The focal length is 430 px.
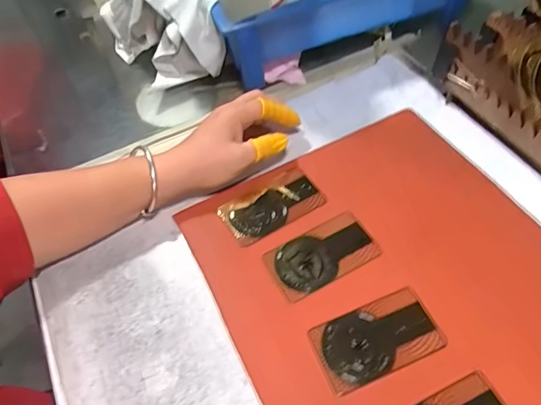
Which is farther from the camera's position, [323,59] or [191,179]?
[323,59]

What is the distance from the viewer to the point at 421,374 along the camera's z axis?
28.7 centimetres

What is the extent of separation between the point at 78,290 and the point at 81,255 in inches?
1.24

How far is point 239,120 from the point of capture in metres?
0.379

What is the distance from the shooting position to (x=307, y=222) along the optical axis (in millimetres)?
364

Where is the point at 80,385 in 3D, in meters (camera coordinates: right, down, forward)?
(-0.133, 0.129, 0.302)

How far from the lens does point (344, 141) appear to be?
0.423 meters

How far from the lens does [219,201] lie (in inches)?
15.27

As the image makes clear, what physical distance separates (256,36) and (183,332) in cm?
28.3

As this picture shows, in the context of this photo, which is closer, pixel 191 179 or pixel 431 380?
pixel 431 380

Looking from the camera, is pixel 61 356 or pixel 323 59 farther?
pixel 323 59

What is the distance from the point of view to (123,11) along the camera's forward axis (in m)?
0.524

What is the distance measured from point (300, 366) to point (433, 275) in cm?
12.6

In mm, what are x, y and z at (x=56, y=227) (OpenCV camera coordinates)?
(-175, 21, 353)

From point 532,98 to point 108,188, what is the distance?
1.128ft

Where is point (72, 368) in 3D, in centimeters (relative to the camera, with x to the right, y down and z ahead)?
(-14.2, 11.9, 30.9)

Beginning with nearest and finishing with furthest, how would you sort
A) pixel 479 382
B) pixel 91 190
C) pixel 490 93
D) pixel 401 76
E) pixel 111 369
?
pixel 479 382 < pixel 111 369 < pixel 91 190 < pixel 490 93 < pixel 401 76

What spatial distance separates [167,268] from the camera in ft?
1.166

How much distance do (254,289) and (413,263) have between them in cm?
12.6

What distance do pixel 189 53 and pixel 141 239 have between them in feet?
0.742

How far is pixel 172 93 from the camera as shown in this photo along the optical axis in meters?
0.499

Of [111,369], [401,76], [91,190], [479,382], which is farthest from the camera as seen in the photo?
[401,76]

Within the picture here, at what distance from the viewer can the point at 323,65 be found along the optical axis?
1.656 ft
